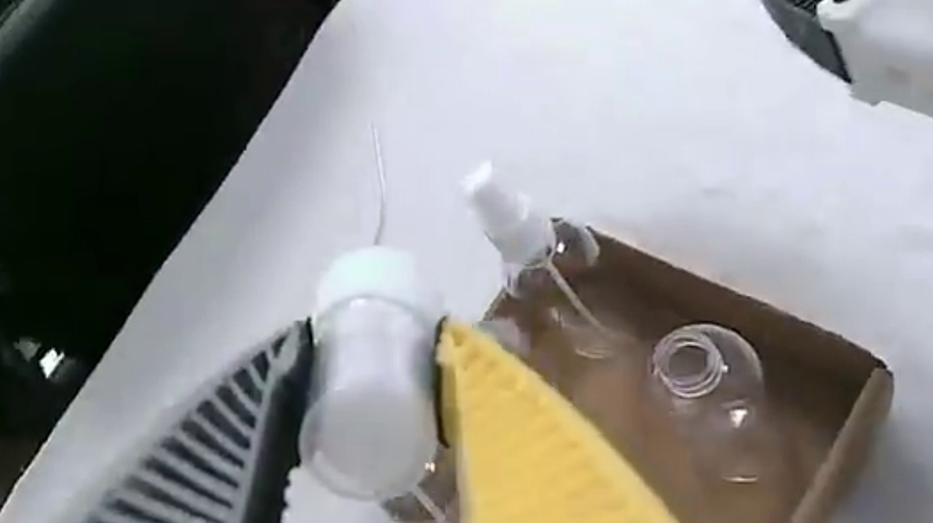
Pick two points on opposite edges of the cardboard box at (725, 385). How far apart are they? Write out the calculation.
Real size ≈ 15.1 cm
Endpoints: (601, 244), (833, 508)
Apparent size = √((833 - 601)² + (508 - 244)²) = 351 px
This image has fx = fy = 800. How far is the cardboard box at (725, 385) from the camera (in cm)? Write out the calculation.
Distance = focal length · real size / apparent size = 800 · 15.1 / 351 = 34.4 cm
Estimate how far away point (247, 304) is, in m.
0.530
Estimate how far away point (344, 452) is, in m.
0.116
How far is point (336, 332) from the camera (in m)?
0.125
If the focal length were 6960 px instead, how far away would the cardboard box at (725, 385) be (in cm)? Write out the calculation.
Distance = focal length · real size / apparent size = 6960 · 15.1 / 351 = 299.4 cm
